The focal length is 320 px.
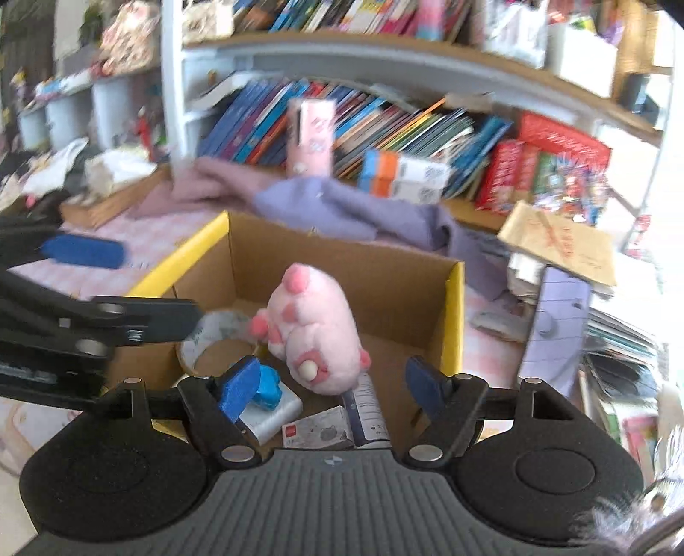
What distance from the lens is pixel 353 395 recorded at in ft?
0.83

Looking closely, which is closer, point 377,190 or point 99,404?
point 99,404

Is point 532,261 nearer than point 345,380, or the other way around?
point 345,380

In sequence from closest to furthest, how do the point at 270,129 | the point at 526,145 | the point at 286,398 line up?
1. the point at 286,398
2. the point at 526,145
3. the point at 270,129

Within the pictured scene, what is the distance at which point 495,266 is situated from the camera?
470 millimetres

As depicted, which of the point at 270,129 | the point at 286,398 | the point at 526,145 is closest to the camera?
the point at 286,398

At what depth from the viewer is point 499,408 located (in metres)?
0.08

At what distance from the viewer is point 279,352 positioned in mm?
253

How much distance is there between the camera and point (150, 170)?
51.7 cm

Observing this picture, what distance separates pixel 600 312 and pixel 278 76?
0.80 metres

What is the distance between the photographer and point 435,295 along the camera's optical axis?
0.29 meters

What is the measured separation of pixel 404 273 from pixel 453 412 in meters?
0.22

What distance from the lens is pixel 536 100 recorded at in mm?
512

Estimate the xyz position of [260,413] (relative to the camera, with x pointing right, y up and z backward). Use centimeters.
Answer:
(-5.7, -10.2, -23.8)

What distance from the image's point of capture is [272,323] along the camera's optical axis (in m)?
0.26

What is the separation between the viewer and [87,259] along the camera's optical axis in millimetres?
132

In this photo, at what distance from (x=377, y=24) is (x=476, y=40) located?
0.584 feet

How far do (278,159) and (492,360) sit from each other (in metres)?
0.55

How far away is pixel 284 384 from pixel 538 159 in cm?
60.6

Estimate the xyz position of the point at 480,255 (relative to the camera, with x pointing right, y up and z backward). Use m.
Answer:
(0.238, 0.049, -0.471)

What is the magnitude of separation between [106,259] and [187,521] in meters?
0.15

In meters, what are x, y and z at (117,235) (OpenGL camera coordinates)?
(-0.397, 0.094, -0.491)
